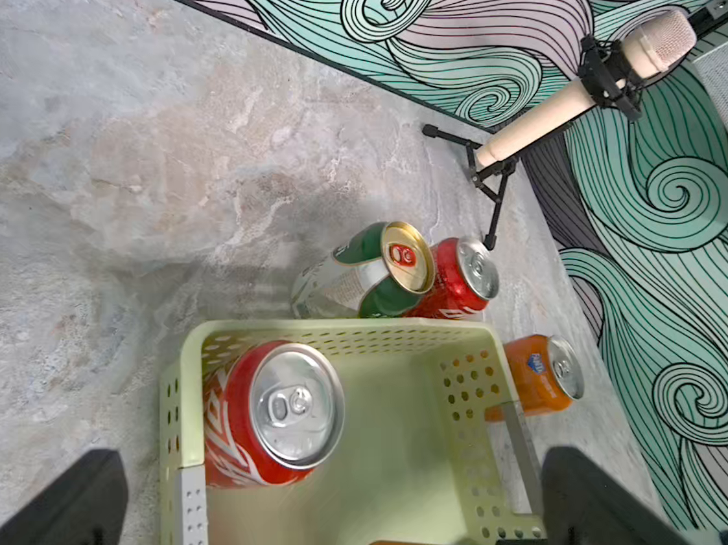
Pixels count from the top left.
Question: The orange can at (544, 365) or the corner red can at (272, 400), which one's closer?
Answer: The corner red can

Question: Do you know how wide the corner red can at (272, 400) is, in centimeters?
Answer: Roughly 7.0 centimeters

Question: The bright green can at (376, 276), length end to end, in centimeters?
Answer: Roughly 10.3 centimeters

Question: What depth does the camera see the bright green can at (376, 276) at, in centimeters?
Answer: Roughly 30.5 centimeters

